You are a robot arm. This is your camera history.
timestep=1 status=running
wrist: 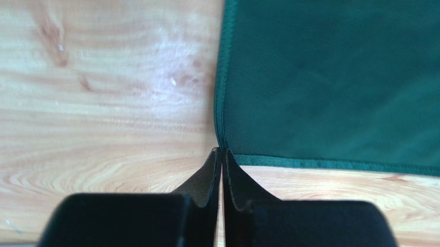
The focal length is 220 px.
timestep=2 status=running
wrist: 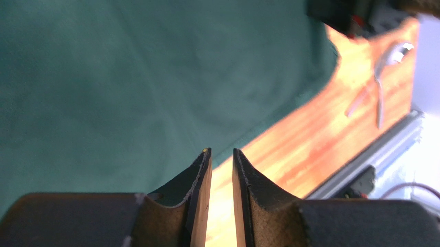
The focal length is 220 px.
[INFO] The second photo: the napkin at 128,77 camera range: 194 millimetres
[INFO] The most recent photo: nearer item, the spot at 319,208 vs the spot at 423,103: The spot at 319,208
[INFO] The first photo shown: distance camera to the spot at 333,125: 169 millimetres
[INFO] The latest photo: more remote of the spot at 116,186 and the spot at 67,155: The spot at 116,186
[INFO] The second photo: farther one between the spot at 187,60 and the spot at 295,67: The spot at 295,67
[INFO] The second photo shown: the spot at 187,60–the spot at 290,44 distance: 135 millimetres
